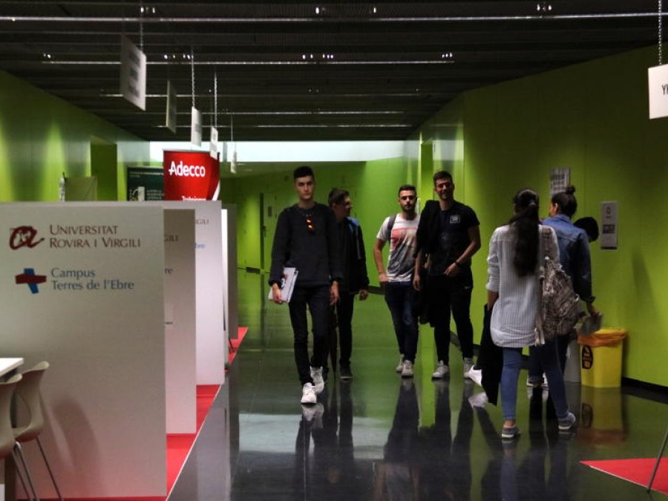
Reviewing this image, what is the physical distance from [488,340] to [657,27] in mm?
3197

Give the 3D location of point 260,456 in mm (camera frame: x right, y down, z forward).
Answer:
(-422, 1185, 5760)

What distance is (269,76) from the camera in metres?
11.2

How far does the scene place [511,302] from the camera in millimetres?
6173

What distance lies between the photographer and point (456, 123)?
12.9m

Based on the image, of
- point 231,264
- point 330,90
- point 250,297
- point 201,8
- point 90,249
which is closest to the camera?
point 90,249

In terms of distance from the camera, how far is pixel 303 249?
7.17 m

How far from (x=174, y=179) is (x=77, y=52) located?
327 cm

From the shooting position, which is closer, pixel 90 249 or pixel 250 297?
pixel 90 249

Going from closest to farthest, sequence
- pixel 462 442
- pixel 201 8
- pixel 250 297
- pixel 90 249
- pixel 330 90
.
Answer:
pixel 90 249 → pixel 462 442 → pixel 201 8 → pixel 330 90 → pixel 250 297

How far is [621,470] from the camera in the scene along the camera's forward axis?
5486mm

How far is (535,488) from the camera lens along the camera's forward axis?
510 centimetres

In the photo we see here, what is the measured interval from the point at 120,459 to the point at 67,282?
904 mm

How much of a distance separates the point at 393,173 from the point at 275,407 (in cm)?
1465

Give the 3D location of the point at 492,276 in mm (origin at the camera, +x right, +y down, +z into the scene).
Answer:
(989, 162, 6280)

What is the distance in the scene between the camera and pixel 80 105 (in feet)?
47.3

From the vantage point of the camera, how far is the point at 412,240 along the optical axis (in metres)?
8.57

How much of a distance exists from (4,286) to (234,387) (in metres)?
3.76

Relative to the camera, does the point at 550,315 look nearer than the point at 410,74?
Yes

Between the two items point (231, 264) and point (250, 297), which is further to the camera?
point (250, 297)

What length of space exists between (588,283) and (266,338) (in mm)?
5546

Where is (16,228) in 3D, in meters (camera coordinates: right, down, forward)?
(-1.49, -0.10, 4.67)

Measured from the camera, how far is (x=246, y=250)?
105 ft
